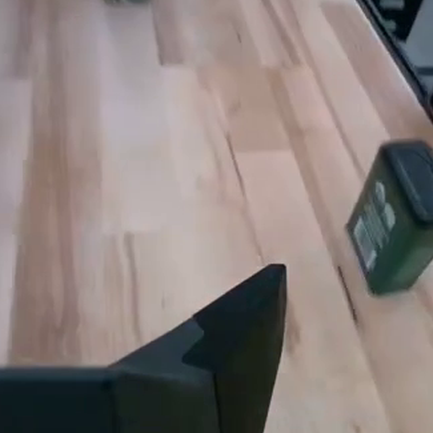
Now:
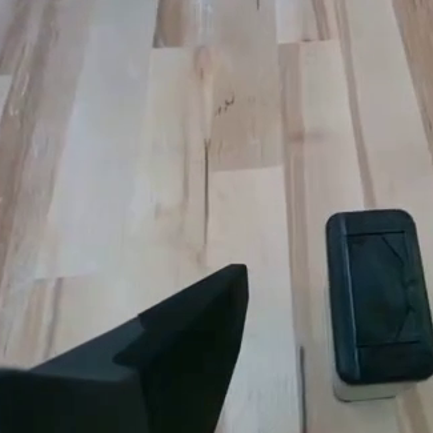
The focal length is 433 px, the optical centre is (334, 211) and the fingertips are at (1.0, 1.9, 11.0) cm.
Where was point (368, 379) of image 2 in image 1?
[432, 221]
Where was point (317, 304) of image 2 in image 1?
[341, 237]
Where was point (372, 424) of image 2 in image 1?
[399, 310]
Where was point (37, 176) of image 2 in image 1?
[82, 161]
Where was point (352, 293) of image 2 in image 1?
[411, 181]
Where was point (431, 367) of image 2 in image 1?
out of view
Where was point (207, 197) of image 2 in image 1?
[238, 170]
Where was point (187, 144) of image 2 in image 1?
[210, 136]
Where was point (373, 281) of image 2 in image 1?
[420, 174]
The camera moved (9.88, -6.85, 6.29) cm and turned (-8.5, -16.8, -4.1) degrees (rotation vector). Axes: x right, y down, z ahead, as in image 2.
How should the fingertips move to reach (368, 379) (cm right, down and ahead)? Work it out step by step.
Match in image 1: (432, 221)
Lens distortion: small
With the camera's turn undone = (432, 221) rotated by (8.5, 16.8, 4.1) degrees = (582, 166)
Parallax in x = 582 - 368 = 214 px
Pixels from centre = 582 - 334 = 248 px
Depth = (focal length * move right - pixels from centre * move ahead) / parallax = (433 * 9.88 - 248 * 6.29) / 214 = (4278.04 - 1559.92) / 214 = 2718.12 / 214 = 12.7 cm
Right of the camera = (x - centre x) * depth / focal length = (368 - 334) * 12.7 / 433 = 1.0 cm
Down from the camera = (y - centre y) * depth / focal length = (379 - 211) * 12.7 / 433 = 4.9 cm
Offset = (right, down, depth) - fingertips = (1.0, 4.9, 12.7) - (1.0, 1.9, 11.0) = (0.0, 3.0, 1.7) cm
Is that point where the fingertips would close? no
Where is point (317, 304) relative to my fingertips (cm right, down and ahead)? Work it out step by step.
Match in image 1: (341, 237)
Lens distortion: small
With the camera's turn undone = (341, 237) rotated by (8.5, 16.8, 4.1) degrees = (473, 177)
Parallax in x = 473 - 317 = 156 px
Pixels from centre = 473 - 334 = 139 px
Depth = (focal length * move right - pixels from centre * move ahead) / parallax = (433 * 9.88 - 139 * 6.29) / 156 = (4278.04 - 874.31) / 156 = 3403.73 / 156 = 21.8 cm
Right of the camera = (x - centre x) * depth / focal length = (317 - 334) * 21.8 / 433 = -0.9 cm
Down from the camera = (y - centre y) * depth / focal length = (304 - 211) * 21.8 / 433 = 4.7 cm
Offset = (right, down, depth) - fingertips = (-0.9, 4.7, 21.8) - (1.0, 1.9, 11.0) = (-1.9, 2.8, 10.8) cm
Is that point where the fingertips would close? no
